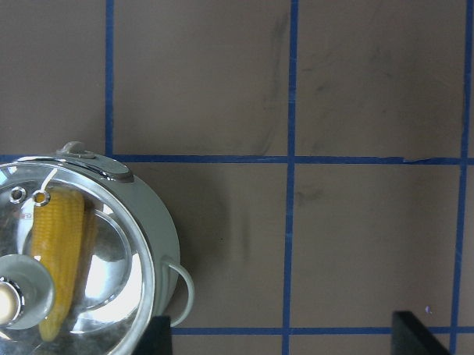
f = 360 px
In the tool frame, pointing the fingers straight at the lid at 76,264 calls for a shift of 21.2 cm to the left and 5.3 cm down.
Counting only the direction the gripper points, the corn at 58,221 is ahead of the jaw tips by 23.3 cm.
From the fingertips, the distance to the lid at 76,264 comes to 33.0 cm.
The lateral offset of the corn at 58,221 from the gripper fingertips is 22.3 cm to the left.
